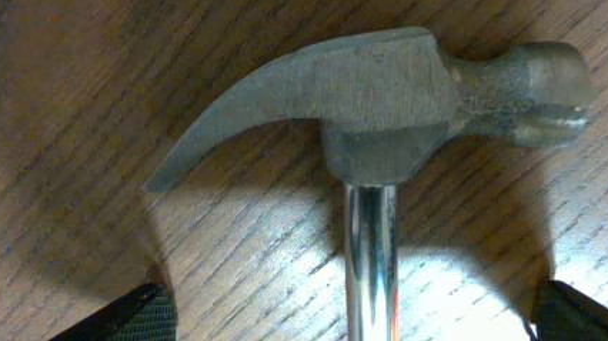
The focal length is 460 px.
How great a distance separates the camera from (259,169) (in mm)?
87

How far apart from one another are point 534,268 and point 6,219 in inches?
4.14

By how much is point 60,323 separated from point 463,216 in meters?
0.088

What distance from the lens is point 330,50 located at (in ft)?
0.236

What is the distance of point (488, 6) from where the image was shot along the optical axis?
0.238 feet

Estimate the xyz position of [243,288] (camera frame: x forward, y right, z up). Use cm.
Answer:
(9.8, -1.2, -2.4)

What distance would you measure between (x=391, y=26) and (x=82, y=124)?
0.190ft

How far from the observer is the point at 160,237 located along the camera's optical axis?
3.73 inches

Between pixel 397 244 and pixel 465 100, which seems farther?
pixel 397 244

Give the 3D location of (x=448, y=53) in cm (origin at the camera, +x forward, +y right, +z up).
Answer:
(7.6, 2.5, 2.0)

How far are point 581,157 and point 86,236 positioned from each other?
0.096 metres

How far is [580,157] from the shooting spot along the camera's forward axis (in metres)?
0.081

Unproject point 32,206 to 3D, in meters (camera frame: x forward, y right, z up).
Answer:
(0.094, -0.052, -0.007)

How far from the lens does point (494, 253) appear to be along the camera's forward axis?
3.54 inches

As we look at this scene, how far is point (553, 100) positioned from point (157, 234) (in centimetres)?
7.6

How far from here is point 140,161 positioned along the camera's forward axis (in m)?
0.089

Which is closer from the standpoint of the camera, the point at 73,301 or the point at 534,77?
the point at 534,77

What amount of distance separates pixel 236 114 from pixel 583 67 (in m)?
0.057

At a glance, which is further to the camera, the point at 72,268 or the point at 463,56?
the point at 72,268

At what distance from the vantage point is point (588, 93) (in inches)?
2.72

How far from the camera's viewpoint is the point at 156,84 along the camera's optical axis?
83 mm
